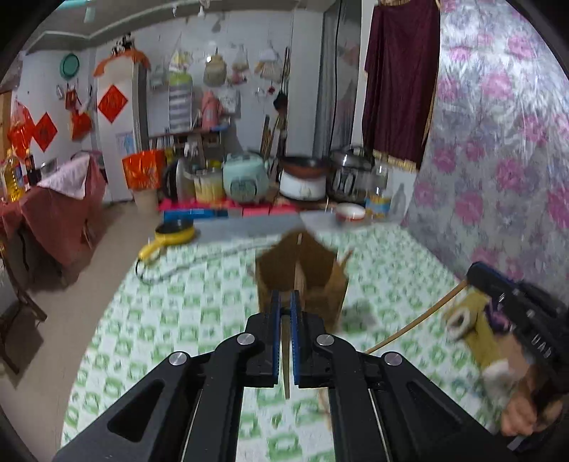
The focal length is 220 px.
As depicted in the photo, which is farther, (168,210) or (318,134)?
(318,134)

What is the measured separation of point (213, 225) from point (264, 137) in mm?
1826

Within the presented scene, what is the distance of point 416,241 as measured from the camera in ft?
2.374

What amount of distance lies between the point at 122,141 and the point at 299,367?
8.559 feet

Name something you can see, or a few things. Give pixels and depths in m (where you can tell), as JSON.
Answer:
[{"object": "wooden utensil holder", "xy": [302, 281], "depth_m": 0.336}, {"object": "yellow pan", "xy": [171, 236], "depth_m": 0.662}, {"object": "wooden chopstick", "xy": [285, 355]}, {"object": "green-and-white cloth", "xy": [185, 313], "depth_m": 0.417}]

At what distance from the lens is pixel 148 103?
173.1 cm

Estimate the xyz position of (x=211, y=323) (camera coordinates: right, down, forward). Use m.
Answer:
(-0.149, 0.163, 0.402)

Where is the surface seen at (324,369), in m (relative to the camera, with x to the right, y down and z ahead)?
(0.014, 0.047, 0.070)

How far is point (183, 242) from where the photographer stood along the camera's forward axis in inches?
27.18

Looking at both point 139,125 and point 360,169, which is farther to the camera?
point 139,125

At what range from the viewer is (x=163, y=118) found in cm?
188.8

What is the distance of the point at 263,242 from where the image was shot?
2.293 ft

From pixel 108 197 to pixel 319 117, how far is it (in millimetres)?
2645

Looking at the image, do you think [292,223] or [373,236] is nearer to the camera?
[373,236]

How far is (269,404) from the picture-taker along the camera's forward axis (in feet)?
0.868

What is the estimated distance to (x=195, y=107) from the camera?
1.799 metres

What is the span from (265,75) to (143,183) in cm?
166.4

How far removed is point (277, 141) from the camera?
2.256 metres
